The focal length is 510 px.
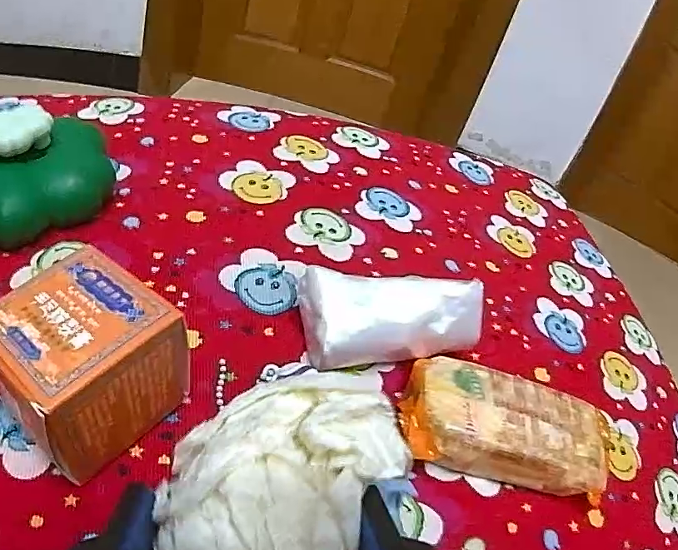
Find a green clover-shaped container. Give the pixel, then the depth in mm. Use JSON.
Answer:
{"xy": [18, 181], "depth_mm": 190}

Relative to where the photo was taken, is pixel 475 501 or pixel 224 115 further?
pixel 224 115

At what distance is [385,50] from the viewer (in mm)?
1527

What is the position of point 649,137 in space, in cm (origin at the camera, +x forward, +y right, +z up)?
(156.6, 112.6, 53.7)

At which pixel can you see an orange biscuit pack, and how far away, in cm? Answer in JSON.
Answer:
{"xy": [506, 427], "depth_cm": 17.0}

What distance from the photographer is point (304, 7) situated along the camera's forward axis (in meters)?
1.461

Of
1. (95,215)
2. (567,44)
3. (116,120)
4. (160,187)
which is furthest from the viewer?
(567,44)

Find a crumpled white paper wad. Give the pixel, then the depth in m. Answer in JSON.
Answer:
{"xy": [273, 506], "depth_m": 0.092}

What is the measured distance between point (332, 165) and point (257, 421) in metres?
0.217

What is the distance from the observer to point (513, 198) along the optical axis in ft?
1.158

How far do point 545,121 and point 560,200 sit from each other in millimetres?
1178

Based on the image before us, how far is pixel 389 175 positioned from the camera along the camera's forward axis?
314mm

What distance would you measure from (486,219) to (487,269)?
54mm

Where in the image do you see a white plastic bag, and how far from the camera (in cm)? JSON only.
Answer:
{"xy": [386, 314], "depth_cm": 18.8}

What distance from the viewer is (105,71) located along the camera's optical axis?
4.721ft

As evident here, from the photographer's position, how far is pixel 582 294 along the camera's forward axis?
0.293 m

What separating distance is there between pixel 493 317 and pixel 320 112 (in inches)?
60.00

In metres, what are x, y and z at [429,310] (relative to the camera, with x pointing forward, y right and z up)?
(0.194, 0.035, -0.013)

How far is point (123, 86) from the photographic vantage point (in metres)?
1.472

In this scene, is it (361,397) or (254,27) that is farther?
(254,27)

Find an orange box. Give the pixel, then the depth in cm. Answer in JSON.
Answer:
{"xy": [87, 357], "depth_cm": 11.5}

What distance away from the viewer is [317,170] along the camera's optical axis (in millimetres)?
291
